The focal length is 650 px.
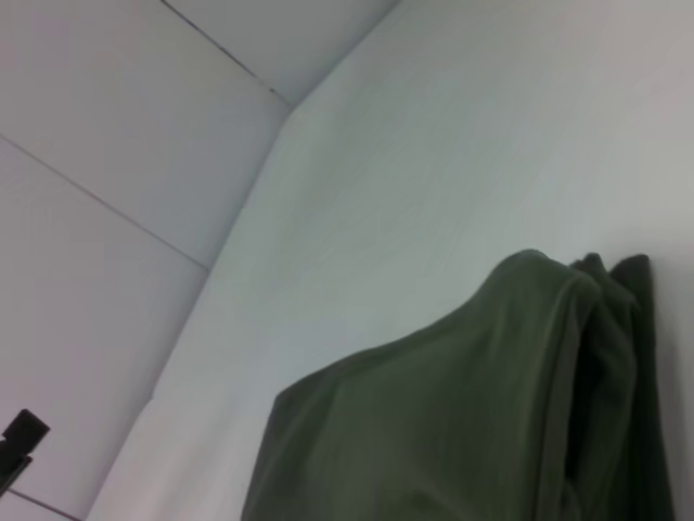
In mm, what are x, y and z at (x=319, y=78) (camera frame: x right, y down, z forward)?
(-59, -322, 1154)

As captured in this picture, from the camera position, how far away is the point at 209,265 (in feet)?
3.300

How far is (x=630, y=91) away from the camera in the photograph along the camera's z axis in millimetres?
371

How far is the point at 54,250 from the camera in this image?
86.5 centimetres

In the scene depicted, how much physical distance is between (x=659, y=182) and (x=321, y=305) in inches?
12.14

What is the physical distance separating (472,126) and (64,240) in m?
0.600

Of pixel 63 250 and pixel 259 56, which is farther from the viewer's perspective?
pixel 259 56

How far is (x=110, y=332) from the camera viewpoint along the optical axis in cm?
87.8

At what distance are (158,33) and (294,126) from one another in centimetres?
26.3

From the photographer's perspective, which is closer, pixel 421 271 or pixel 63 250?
pixel 421 271

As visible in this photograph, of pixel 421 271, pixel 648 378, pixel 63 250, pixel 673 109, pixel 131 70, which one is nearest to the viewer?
pixel 648 378

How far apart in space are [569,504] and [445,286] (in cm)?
20.0

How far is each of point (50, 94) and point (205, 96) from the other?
0.831 feet

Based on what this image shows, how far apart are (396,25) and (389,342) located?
2.129 feet

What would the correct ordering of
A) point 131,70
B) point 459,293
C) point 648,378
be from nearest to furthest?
1. point 648,378
2. point 459,293
3. point 131,70

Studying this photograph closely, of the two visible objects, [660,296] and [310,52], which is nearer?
[660,296]

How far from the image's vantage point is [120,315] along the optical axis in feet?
2.934

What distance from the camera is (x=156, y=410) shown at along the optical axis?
2.592ft

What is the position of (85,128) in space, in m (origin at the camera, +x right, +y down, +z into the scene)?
(-0.382, -0.191, 0.945)

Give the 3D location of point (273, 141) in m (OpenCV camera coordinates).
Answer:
(-0.142, -0.216, 1.173)

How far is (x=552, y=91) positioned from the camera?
1.464ft

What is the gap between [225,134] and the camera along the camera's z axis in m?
1.105

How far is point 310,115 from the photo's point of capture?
1056 mm
